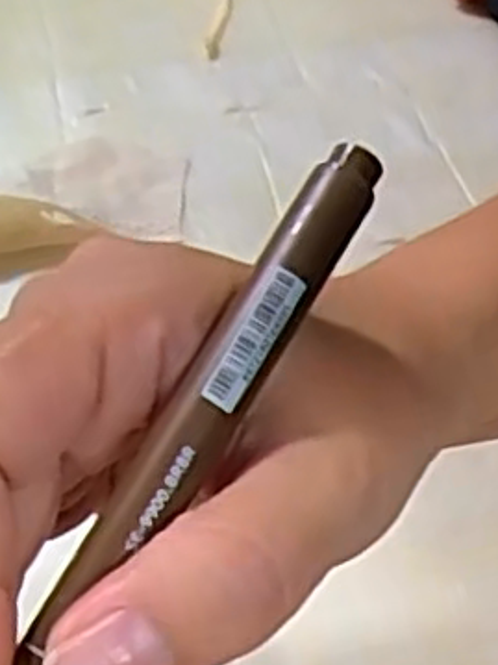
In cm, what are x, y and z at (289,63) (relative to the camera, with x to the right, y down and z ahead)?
(1.8, -12.4, 52.4)

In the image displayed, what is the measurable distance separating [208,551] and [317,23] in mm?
432

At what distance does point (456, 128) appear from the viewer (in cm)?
51.0

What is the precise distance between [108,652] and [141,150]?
355 millimetres

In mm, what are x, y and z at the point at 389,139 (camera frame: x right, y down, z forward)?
(60, -83, 493)

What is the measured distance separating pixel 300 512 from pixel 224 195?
0.324 metres

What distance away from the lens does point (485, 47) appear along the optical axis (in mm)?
540

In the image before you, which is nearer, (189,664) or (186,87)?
(189,664)

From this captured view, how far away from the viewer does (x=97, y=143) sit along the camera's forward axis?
0.470m

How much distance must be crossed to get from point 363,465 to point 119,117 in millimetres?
343

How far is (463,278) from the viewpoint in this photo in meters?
0.224

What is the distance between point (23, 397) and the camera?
15.0 centimetres

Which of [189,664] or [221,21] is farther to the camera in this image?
[221,21]

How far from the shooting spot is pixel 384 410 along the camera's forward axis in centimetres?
18.1

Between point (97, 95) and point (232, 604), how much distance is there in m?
0.382

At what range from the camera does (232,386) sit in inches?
6.30

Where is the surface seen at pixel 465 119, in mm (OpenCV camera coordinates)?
(96, -95, 514)

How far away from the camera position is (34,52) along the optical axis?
0.515 metres

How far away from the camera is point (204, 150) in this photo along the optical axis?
1.575ft

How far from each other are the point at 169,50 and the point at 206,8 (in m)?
0.033
